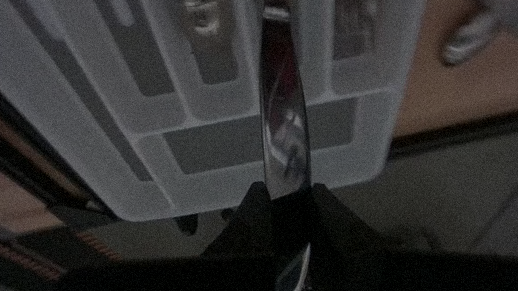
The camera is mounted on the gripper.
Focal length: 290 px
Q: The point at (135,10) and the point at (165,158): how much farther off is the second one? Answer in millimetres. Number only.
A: 99
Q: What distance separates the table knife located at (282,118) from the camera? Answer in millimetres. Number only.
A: 99
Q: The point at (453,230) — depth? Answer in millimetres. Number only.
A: 2390
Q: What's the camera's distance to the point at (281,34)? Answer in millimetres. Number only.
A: 100
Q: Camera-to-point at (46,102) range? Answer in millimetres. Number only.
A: 220
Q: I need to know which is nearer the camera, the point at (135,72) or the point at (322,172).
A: point at (135,72)
